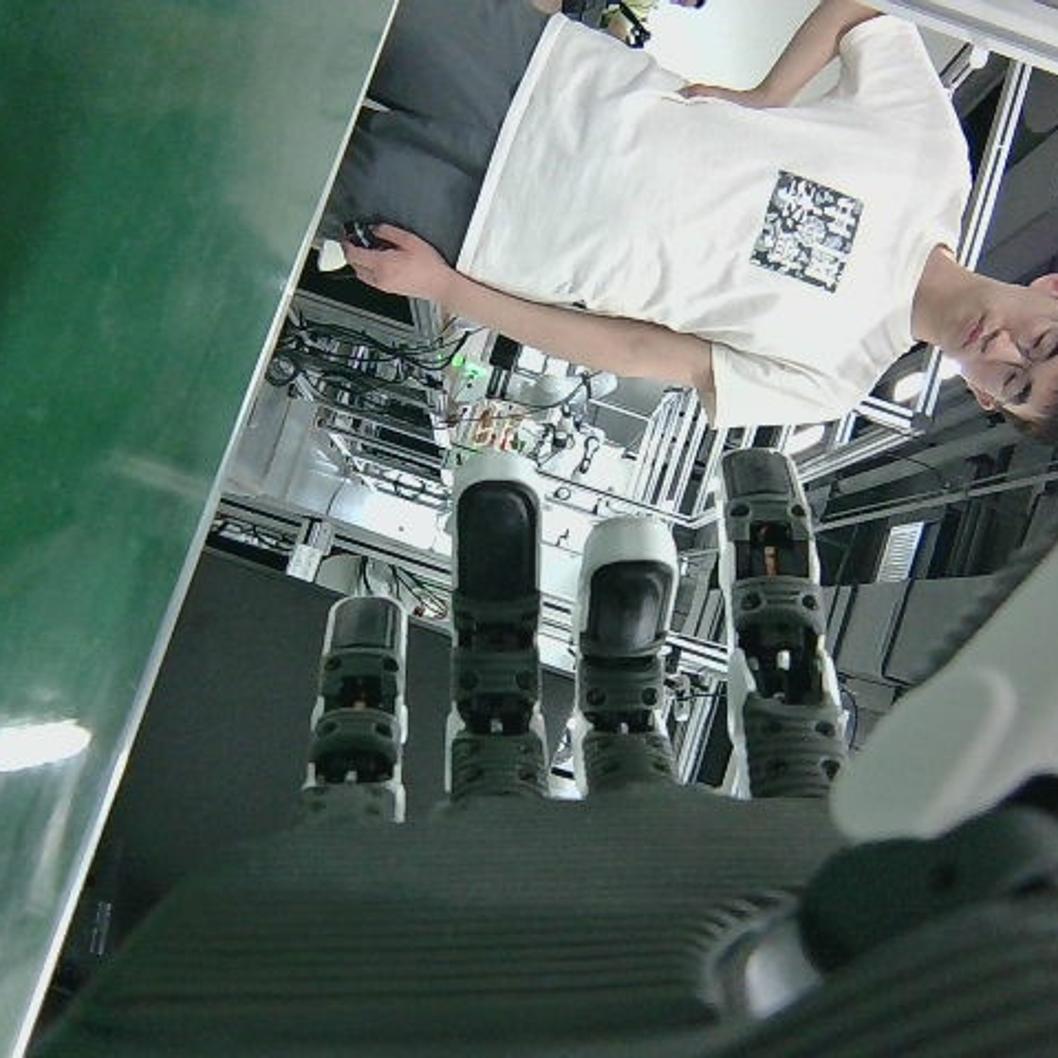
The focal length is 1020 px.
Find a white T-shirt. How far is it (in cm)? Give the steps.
Position in the image: (765, 232)
Opposite edges: (517, 98), (920, 270)
Span in the image = √((920 − 517)² + (270 − 98)²) = 438 px
Actual span ≈ 60.1 cm
Distance = focal length × actual span / span in the image = 1020 × 60.1 / 438 = 140.0 cm
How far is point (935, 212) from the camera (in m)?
1.410
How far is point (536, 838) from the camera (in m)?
0.117
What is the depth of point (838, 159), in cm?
138.1
